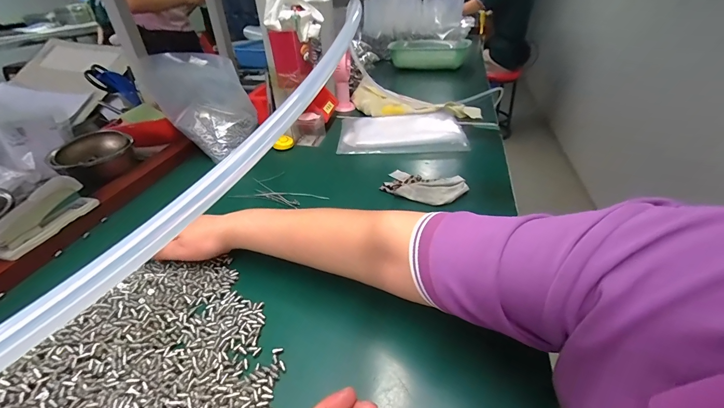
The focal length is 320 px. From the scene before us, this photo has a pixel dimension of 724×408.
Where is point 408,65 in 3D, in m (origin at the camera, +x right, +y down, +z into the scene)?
(0.176, -0.519, 1.209)

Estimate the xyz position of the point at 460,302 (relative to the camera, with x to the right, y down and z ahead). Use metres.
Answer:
(0.077, 0.077, 0.250)

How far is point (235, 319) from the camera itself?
342 millimetres

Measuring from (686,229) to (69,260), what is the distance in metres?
0.643

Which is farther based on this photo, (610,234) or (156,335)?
(156,335)

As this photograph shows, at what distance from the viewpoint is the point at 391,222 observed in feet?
0.996

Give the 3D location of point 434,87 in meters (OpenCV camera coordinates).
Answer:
(0.278, -0.445, 1.230)

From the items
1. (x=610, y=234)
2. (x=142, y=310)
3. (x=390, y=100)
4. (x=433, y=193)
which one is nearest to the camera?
(x=610, y=234)

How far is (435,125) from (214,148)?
457mm

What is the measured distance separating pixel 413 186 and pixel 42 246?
1.696ft

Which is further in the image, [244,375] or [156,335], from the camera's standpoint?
[156,335]

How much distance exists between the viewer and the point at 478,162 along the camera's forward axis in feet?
2.057

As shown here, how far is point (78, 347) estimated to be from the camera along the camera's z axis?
0.309 metres

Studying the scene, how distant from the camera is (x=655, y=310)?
0.162m

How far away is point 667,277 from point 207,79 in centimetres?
64.1

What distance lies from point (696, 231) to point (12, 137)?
0.839 meters

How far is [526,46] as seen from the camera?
2.367 metres

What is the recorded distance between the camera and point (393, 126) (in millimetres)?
695

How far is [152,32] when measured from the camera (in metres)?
1.387

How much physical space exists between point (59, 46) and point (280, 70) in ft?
2.624

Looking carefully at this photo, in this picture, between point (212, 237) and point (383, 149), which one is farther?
point (383, 149)

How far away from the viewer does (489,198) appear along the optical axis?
55.3 cm

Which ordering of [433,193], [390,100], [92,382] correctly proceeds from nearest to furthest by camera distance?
[92,382] → [433,193] → [390,100]
